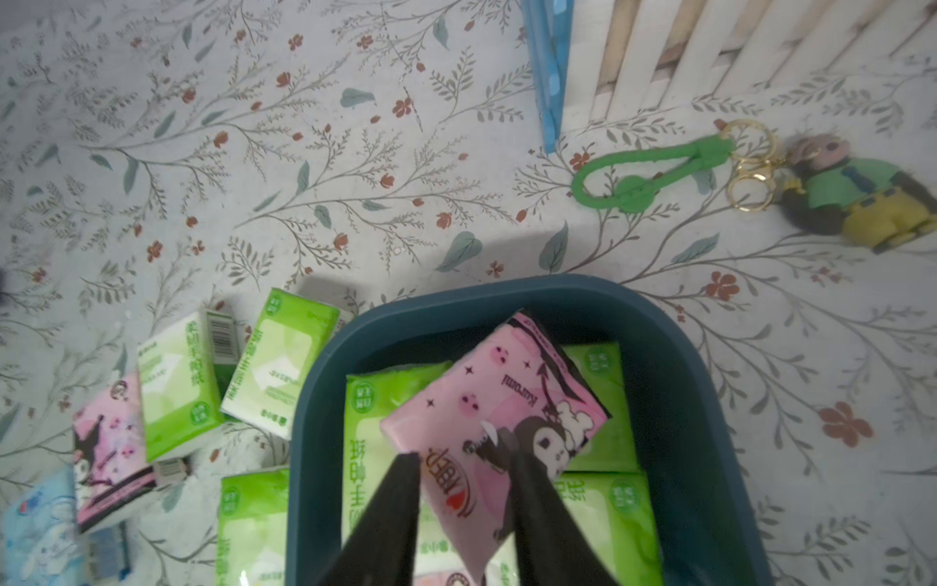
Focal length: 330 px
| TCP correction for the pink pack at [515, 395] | right 18 millimetres and up 2 millimetres |
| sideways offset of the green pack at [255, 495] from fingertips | left 111 millimetres |
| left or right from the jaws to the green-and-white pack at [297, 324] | left |
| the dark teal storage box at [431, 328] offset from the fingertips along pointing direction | 76 millimetres |
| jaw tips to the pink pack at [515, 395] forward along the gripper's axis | 27 millimetres |
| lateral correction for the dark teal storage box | left 18 millimetres |
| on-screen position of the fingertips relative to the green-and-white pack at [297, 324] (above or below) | below |
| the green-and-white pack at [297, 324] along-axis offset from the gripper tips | 102 millimetres |
